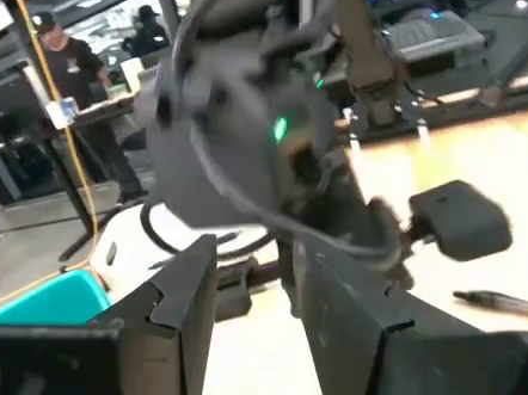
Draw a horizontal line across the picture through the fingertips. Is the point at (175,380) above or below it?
Below.
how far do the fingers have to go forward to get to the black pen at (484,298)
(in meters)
0.150m.
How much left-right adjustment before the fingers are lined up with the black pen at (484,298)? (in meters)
Right by 0.189m.
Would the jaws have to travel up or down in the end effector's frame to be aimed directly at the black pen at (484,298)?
Down.
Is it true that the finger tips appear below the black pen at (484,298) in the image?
No.
